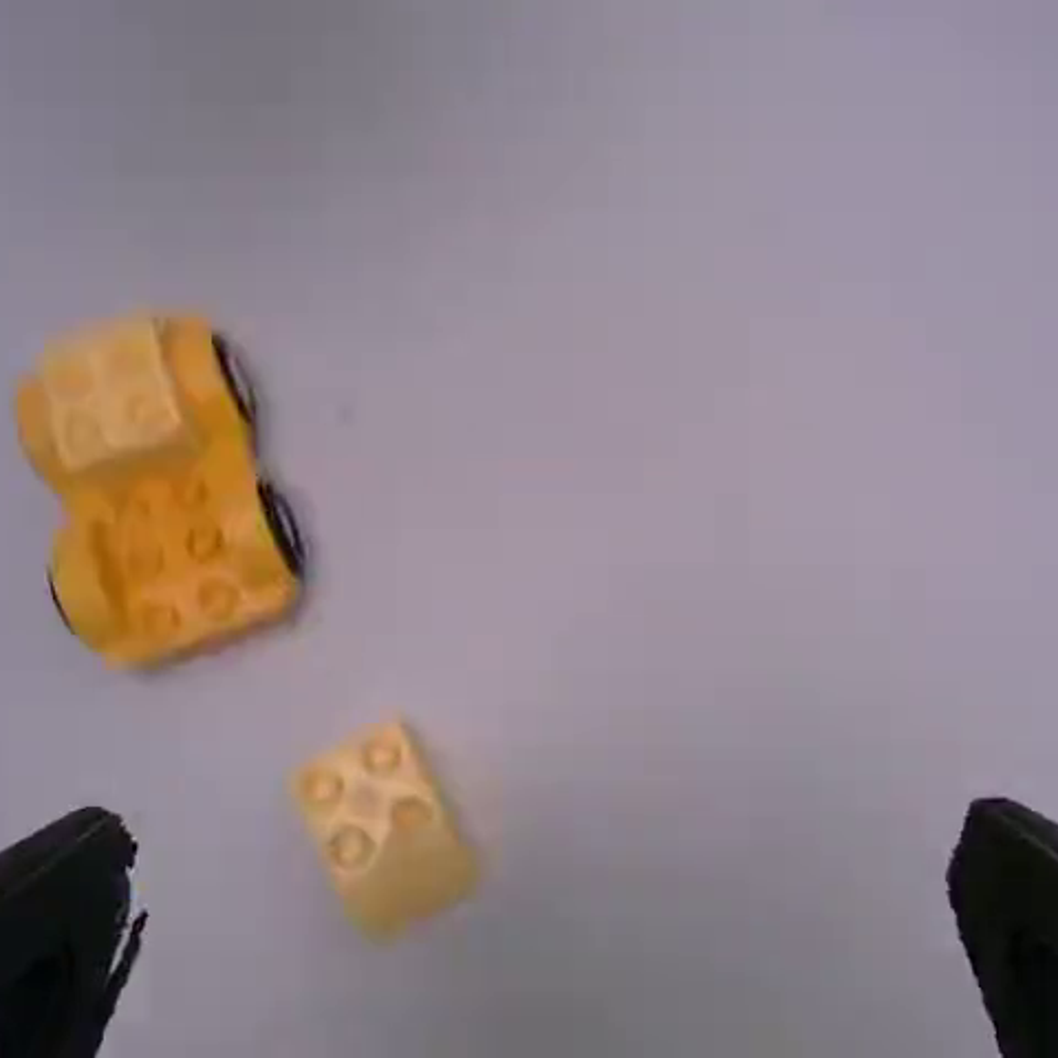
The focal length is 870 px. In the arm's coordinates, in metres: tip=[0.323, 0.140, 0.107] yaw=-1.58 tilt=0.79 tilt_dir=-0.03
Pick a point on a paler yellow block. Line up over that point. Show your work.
Paler yellow block: at (397, 860)
Where the gripper would land: (533, 846)
Error right in the image ≈ -0.034 m
Error up in the image ≈ -0.003 m
Image right, in the arm's axes = (cos(yaw), sin(yaw)) = (cos(-1.58), sin(-1.58)) = (-0.009, -1.000)
Image up, in the arm's axes = (-sin(yaw), cos(yaw)) = (1.000, -0.009)
Move = error right × image right + error up × image up = -0.034 × (-0.009, -1.000) + (-0.003) × (1.000, -0.009) = (-0.003, 0.034) m
Goal = tip + move = (0.323, 0.140) + (-0.003, 0.034) = (0.320, 0.174) m
Distance to move = √((-0.003)² + 0.034²) = 0.034 m
Lined up already (within 0.02 m)? 0.034 ≥ 0.02, so no
